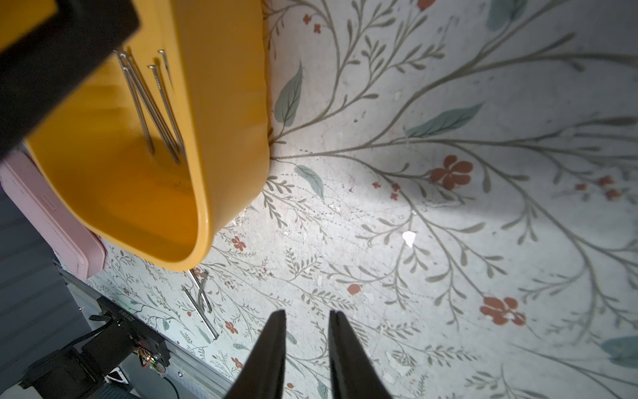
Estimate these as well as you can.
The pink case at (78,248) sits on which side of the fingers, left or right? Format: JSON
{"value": "left"}
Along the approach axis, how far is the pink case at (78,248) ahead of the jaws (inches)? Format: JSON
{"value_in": 7.4}
